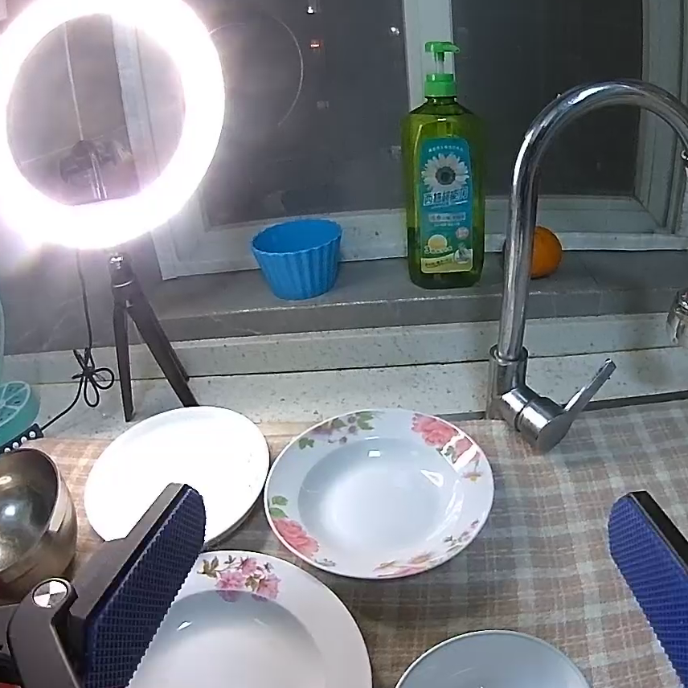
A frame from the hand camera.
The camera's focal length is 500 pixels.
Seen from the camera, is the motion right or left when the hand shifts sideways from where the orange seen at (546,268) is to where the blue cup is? left
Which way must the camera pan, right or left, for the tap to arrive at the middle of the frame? right
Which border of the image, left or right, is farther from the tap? left
